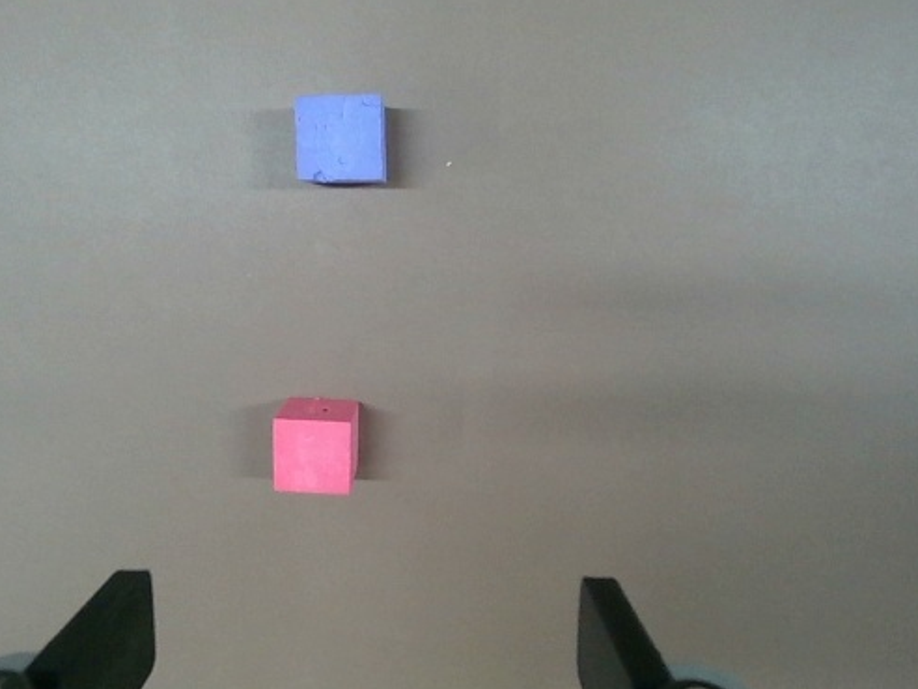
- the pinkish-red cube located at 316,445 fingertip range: 39.5 centimetres
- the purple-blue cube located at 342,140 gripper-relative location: 4.0 centimetres left, 17.5 centimetres up, 36.4 centimetres forward
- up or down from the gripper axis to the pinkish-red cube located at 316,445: down
